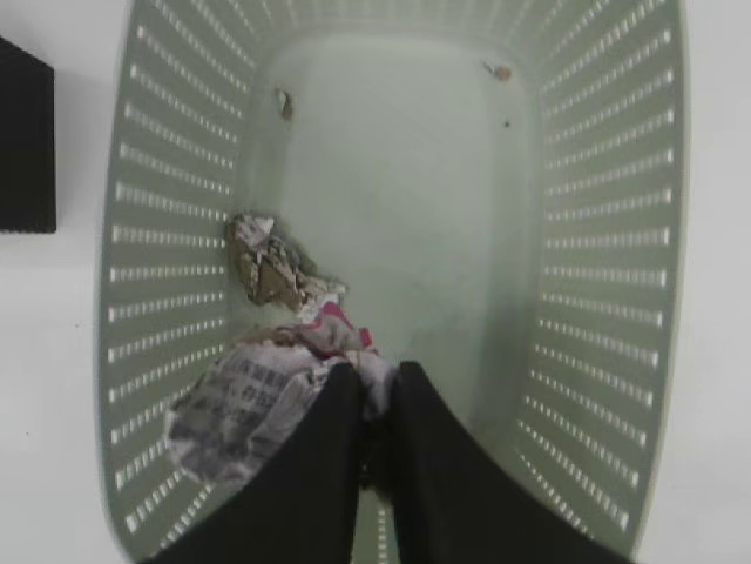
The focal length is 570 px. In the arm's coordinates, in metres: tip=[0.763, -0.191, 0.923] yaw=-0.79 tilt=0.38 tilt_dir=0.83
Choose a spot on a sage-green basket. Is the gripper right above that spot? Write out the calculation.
Sage-green basket: pixel (494, 217)
Going straight down, the gripper lands at: (372, 381)
Error right in the image ~ 0.053 m
Error up in the image ~ 0.036 m
Image right, in the arm's axes = (cos(yaw), sin(yaw)) = (cos(-0.79), sin(-0.79)) = (0.704, -0.710)
Image up, in the arm's axes = (-sin(yaw), cos(yaw)) = (0.710, 0.704)
Move = error right * image right + error up * image up = 0.053 * (0.704, -0.710) + 0.036 * (0.710, 0.704) = (0.063, -0.012) m
Goal = tip + move = (0.763, -0.191) + (0.063, -0.012) = (0.826, -0.203) m
Distance to move = sqrt(0.063**2 + (-0.012)**2) = 0.064 m
Lined up (within 0.02 m)? 0.064 >= 0.02, so no
